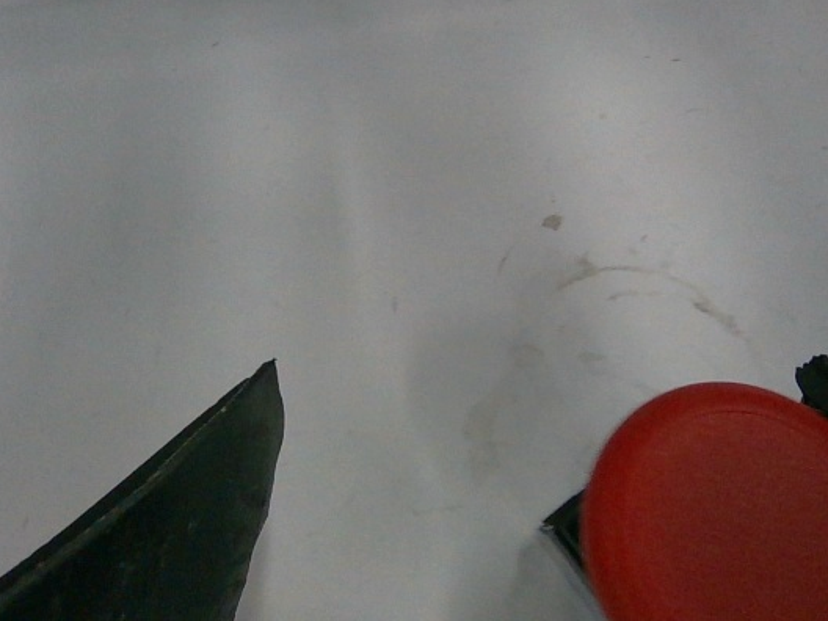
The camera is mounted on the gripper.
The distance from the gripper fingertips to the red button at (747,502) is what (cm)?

About 3.5 centimeters from the red button at (747,502).

